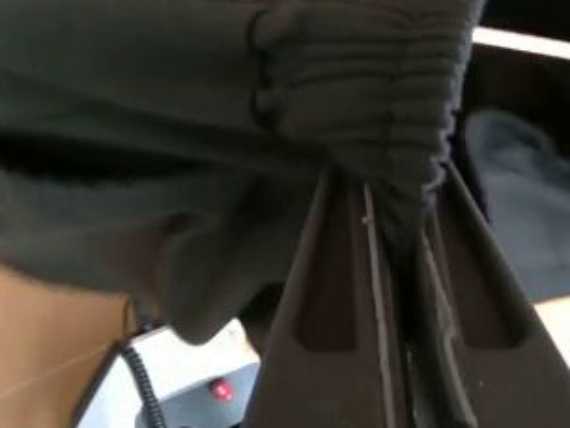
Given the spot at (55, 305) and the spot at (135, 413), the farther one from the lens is the spot at (55, 305).
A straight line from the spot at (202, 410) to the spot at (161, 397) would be 68 mm long.
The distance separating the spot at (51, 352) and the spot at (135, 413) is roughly 285 mm.
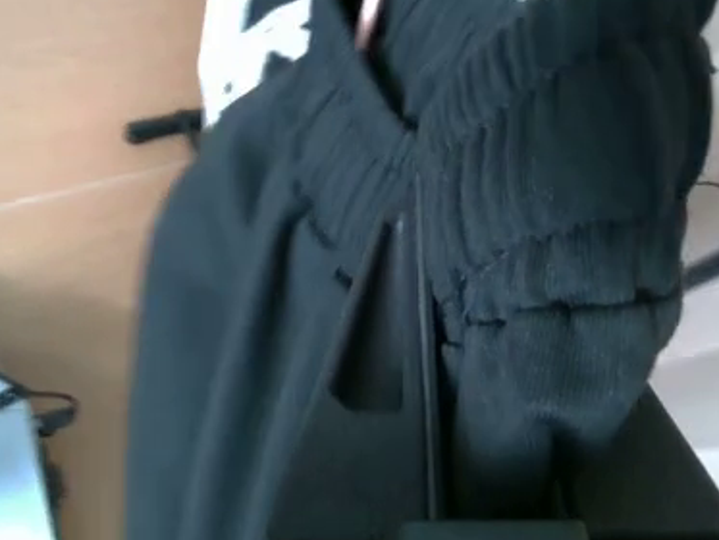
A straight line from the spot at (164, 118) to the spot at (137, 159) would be 105 mm long.
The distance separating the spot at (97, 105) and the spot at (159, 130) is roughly 133 mm.
